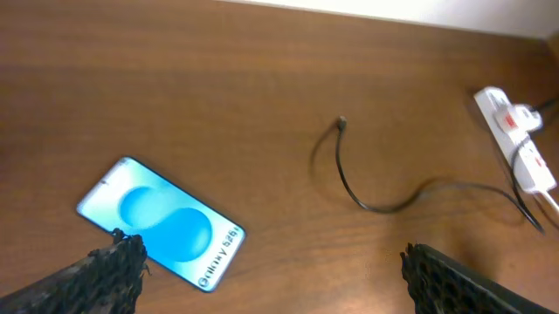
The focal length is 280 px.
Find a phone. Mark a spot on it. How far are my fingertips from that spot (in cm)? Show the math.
Where the fingertips would meet: pixel (277, 257), depth ~ 9.5 cm
Phone: pixel (134, 203), depth ~ 29.3 cm
Forward = object depth - fingertip depth = 29.3 - 9.5 = 19.8 cm
Right of the fingertips ~ -15.0 cm
Down from the fingertips ~ 1.4 cm
Total distance = sqrt(forward**2 + right**2 + down**2) = sqrt(19.8**2 + (-15.0)**2 + 1.4**2) = 24.9 cm
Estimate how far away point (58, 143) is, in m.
0.30
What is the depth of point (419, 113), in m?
0.50
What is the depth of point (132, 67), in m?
0.36
